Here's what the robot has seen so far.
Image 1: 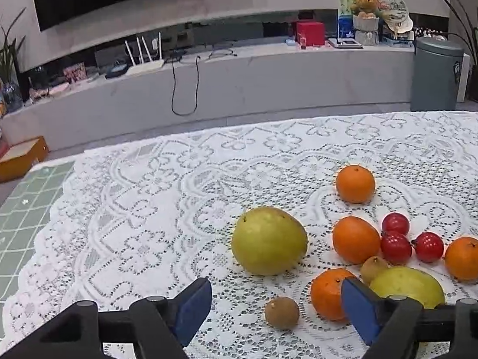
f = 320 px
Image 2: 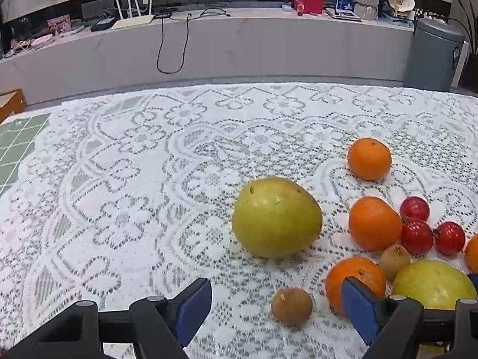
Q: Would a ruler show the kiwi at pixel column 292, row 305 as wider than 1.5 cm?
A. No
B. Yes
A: B
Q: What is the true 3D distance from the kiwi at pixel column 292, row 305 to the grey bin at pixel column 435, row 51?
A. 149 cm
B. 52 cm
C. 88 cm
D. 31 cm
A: A
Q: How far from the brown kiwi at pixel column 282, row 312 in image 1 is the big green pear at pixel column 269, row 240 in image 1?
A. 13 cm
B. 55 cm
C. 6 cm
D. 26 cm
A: C
